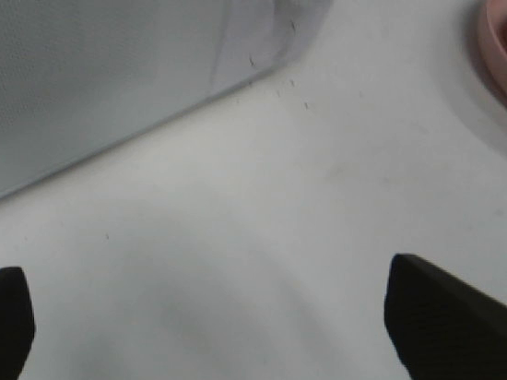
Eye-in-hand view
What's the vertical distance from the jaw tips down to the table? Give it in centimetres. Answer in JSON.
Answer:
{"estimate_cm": 14.4}
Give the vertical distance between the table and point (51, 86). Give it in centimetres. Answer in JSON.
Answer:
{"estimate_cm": 8.8}
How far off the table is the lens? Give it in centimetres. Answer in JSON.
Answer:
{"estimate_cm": 26.5}
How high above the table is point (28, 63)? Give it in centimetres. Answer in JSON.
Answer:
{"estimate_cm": 10.7}
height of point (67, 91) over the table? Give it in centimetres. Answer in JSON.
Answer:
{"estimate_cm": 8.0}
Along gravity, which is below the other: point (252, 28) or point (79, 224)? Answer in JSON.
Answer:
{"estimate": "point (79, 224)"}
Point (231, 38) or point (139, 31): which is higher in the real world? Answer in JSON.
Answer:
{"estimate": "point (139, 31)"}
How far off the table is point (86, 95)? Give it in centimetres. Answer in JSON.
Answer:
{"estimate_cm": 7.1}
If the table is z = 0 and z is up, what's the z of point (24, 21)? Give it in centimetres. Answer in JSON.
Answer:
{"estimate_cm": 12.9}
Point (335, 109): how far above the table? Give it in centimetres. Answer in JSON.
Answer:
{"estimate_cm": 0.0}
